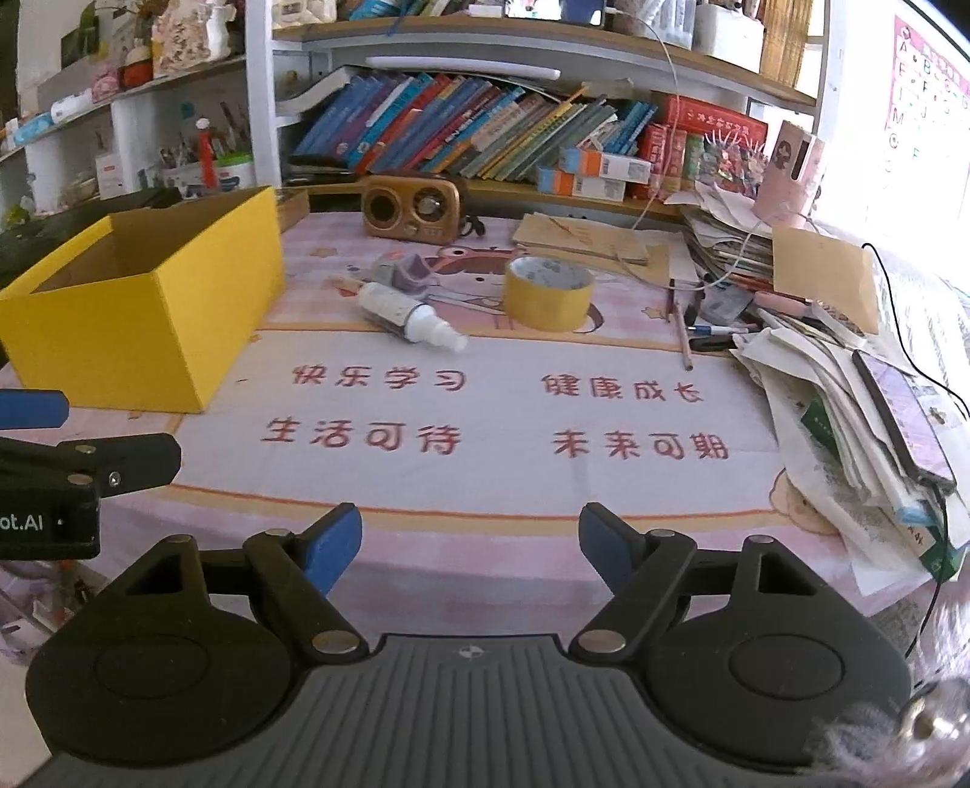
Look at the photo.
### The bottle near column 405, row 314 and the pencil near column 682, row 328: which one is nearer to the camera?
The bottle

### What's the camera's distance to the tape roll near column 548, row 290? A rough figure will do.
About 382 mm

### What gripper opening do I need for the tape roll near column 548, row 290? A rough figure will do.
About 81 mm

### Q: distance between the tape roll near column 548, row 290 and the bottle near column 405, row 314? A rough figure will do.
About 125 mm

